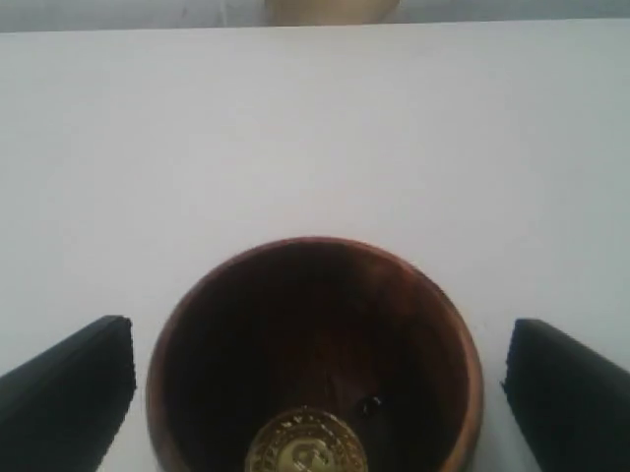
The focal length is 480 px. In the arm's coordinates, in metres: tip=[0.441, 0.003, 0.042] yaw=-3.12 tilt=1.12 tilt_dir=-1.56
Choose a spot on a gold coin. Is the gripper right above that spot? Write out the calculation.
Gold coin: pixel (305, 440)
Spot straight below the gripper: (315, 415)
Offset right in the image ~ -0.002 m
Offset up in the image ~ -0.007 m
Image right, in the arm's axes = (cos(yaw), sin(yaw)) = (cos(-3.12), sin(-3.12)) = (-1.000, -0.022)
Image up, in the arm's axes = (-sin(yaw), cos(yaw)) = (0.022, -1.000)
Move = offset right * image right + offset up * image up = -0.002 * (-1.000, -0.022) + (-0.007) * (0.022, -1.000) = (0.002, 0.007) m
Goal = tip + move = (0.441, 0.003) + (0.002, 0.007) = (0.443, 0.010) m
Distance to move = sqrt(0.002**2 + 0.007**2) = 0.007 m
Lined up (within 0.02 m)? 0.007 < 0.02, so yes
